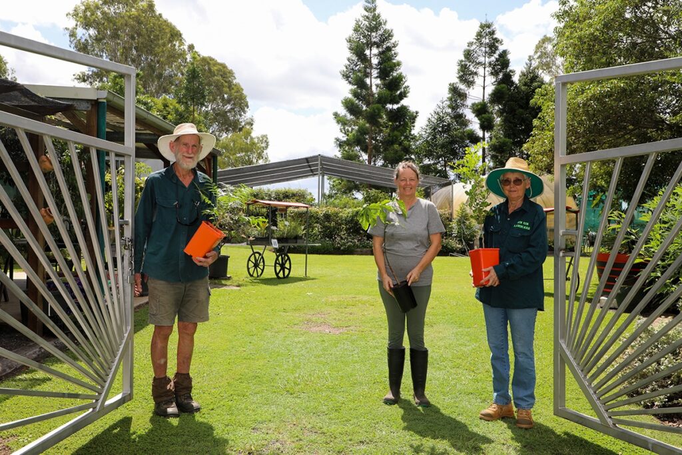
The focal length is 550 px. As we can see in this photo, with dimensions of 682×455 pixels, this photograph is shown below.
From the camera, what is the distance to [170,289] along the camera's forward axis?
3508 mm

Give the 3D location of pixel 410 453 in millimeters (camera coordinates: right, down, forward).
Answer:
(378, 1227, 3000)

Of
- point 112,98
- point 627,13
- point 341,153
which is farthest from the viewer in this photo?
point 341,153

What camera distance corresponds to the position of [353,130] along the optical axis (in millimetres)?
31531

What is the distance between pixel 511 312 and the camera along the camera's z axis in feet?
11.3

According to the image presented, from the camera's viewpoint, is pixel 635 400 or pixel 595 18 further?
pixel 595 18

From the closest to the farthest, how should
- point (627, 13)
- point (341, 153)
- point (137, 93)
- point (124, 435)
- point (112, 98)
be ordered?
1. point (124, 435)
2. point (112, 98)
3. point (627, 13)
4. point (137, 93)
5. point (341, 153)

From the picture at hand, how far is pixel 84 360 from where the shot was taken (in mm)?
2820

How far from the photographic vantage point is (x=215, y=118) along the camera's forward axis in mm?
39750

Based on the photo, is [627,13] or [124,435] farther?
[627,13]

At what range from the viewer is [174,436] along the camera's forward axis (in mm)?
3174

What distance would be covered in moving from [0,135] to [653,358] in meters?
5.52

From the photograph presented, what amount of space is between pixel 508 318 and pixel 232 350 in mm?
2739

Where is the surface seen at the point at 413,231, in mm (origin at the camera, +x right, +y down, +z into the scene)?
(498, 27, 3768)

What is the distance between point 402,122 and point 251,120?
14.7m

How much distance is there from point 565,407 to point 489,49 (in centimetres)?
3142

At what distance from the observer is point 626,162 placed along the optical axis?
10703 mm

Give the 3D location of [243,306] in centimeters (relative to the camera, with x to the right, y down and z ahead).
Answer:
(-134, 109, 761)

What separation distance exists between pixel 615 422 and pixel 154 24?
34544mm

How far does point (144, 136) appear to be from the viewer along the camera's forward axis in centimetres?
752

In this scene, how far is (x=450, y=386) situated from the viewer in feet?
13.8

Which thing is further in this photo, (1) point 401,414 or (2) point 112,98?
(2) point 112,98

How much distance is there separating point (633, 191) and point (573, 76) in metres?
8.82
